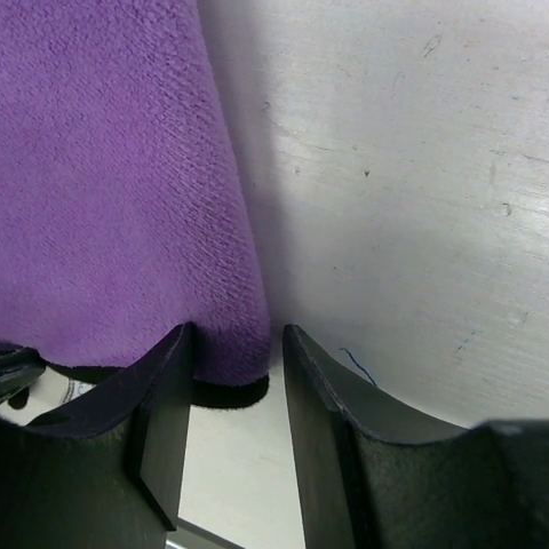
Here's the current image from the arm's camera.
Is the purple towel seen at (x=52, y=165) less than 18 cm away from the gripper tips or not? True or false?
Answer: true
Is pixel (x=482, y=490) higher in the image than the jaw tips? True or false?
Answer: false
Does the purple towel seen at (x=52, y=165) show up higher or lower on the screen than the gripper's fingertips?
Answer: higher
